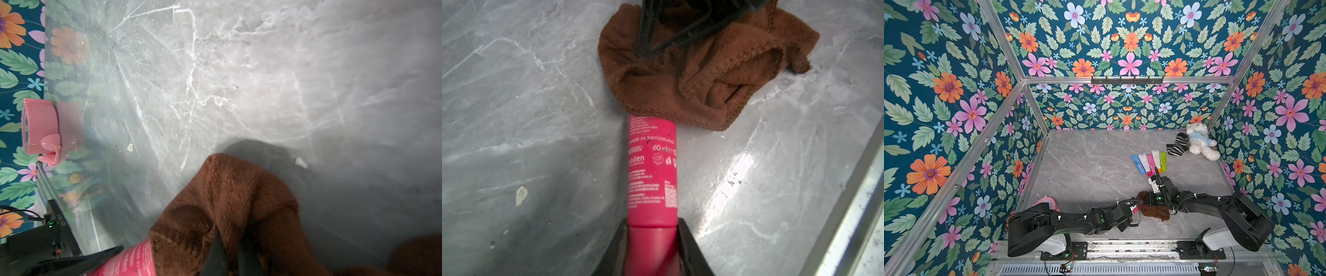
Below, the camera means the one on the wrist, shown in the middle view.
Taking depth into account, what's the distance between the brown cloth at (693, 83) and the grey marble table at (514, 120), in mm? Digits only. 153
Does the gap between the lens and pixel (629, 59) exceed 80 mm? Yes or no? Yes.
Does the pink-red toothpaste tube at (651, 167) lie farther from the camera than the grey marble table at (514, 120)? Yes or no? No.
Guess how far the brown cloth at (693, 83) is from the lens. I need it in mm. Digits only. 106
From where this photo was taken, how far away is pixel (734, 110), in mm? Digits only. 119
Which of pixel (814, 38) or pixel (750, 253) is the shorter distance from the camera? pixel (750, 253)
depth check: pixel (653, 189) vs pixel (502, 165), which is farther pixel (502, 165)
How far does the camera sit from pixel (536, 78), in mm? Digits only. 142
